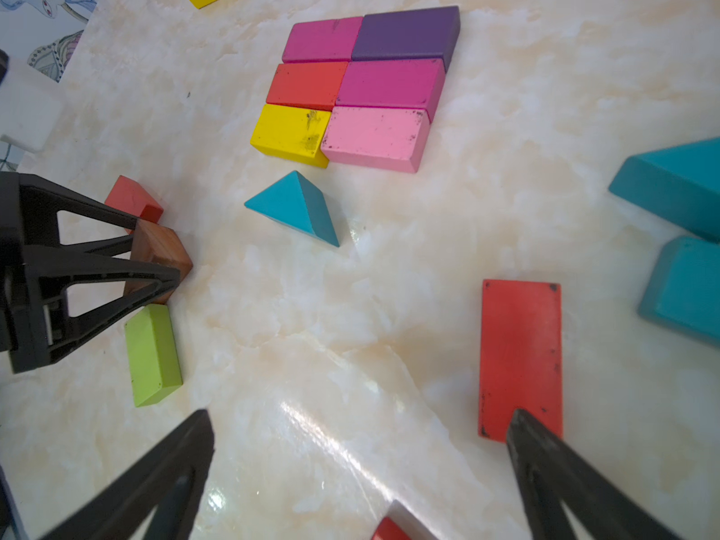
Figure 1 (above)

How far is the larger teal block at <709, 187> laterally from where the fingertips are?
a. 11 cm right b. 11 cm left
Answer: a.
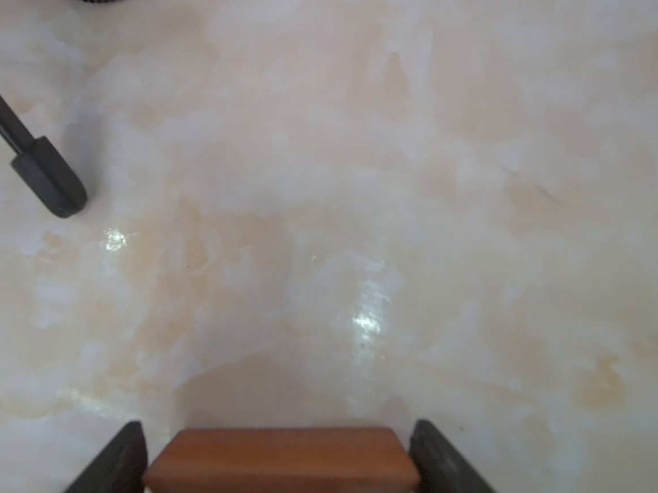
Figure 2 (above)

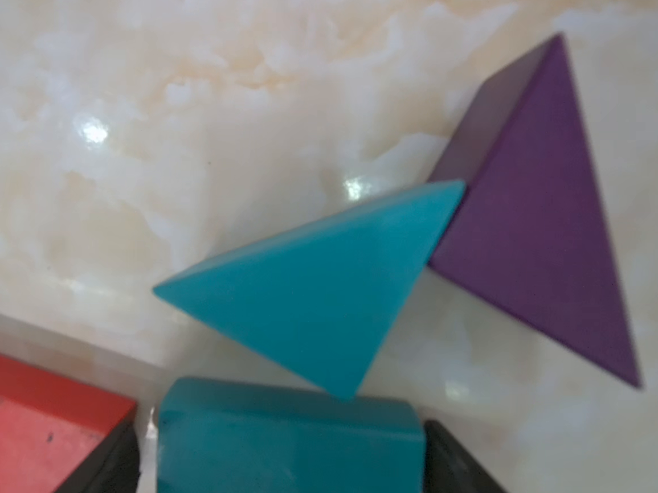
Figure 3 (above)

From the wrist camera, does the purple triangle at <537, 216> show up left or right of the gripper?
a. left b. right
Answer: b.
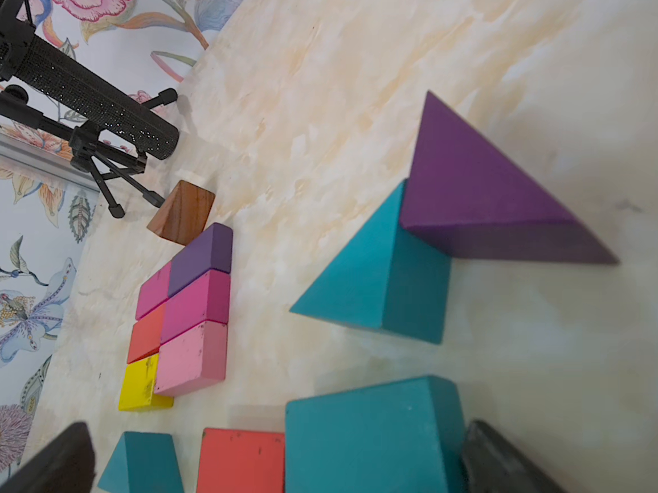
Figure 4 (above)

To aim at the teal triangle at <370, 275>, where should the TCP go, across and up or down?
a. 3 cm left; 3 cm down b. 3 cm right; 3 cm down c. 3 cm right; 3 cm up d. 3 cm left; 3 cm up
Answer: c.
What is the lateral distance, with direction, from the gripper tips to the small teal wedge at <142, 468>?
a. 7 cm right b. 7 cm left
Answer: b.
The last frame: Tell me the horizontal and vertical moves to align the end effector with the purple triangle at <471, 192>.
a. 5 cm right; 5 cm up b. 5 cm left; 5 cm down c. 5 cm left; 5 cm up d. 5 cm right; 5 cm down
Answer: a.
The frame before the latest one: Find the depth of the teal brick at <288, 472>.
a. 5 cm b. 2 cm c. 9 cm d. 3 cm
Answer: c.
